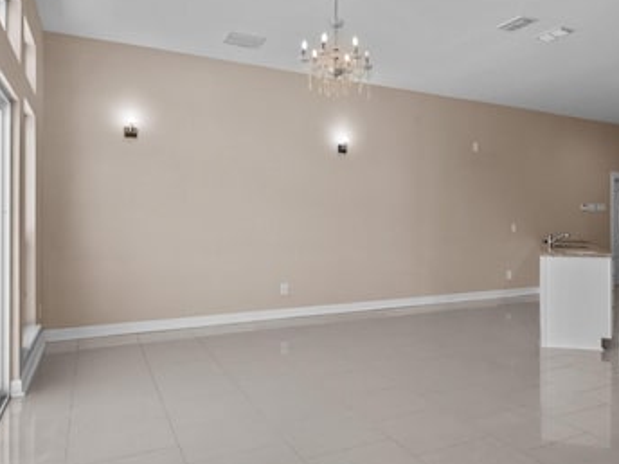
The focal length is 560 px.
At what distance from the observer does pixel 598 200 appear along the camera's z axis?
9.52m

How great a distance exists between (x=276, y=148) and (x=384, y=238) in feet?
6.45

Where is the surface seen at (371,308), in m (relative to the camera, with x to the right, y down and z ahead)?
(0.88, 1.03, 7.78)

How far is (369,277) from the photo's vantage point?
7.79 metres

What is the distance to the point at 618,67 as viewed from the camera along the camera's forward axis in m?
6.12

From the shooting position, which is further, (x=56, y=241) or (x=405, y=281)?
(x=405, y=281)

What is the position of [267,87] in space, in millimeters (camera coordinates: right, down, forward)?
(-492, -1814, 7093)

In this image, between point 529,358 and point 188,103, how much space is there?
4.64 m

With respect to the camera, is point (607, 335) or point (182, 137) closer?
point (607, 335)

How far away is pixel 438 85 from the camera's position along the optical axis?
763 cm

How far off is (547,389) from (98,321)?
4647mm

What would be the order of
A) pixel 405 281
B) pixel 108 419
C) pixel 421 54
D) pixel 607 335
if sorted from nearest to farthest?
pixel 108 419 → pixel 607 335 → pixel 421 54 → pixel 405 281

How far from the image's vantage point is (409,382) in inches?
180

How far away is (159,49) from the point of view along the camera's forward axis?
6589 millimetres

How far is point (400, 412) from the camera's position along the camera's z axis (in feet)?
12.8

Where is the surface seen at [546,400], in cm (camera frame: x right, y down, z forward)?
(172, 122, 395)

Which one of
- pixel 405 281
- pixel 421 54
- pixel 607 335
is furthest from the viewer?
pixel 405 281

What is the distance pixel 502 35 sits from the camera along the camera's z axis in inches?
212

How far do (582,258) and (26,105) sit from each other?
5.15 m

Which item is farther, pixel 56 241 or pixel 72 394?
pixel 56 241

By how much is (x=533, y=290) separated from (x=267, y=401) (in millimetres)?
6105

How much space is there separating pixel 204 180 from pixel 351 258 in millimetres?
2172

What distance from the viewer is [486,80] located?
7179mm
